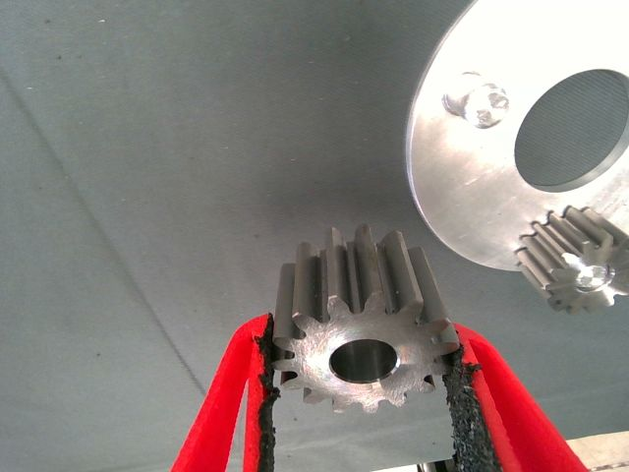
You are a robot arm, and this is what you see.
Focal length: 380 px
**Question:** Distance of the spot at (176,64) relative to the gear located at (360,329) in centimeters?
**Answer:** 12 cm.

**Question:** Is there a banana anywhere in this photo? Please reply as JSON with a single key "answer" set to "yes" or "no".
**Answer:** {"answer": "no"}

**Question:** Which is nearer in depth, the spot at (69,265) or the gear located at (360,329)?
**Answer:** The gear located at (360,329).

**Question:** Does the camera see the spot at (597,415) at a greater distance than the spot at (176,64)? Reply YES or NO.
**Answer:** YES.

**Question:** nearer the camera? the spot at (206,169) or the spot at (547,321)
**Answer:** The spot at (206,169).

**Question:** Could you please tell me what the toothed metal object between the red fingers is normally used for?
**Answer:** Transmitting rotation between machine parts

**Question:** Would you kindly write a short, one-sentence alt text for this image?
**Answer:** A red gripper holds a metal gear above a grey surface, near a round metal plate with another gear on it.

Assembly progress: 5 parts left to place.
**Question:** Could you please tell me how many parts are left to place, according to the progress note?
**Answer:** 5 parts

